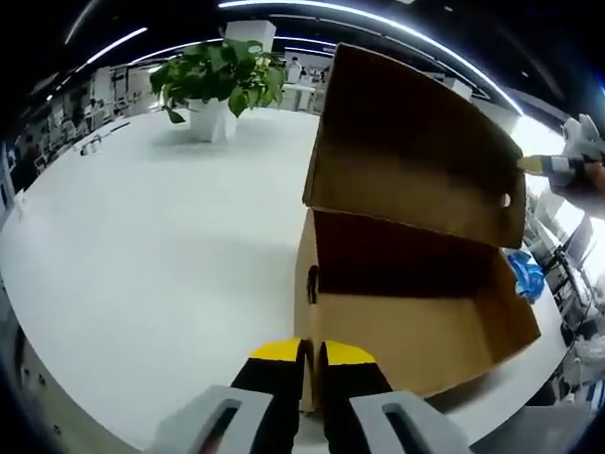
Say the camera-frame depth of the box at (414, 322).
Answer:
0.186 m
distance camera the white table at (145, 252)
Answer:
0.215 m
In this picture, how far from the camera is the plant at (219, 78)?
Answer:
0.353 m
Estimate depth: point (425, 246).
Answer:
0.192 m
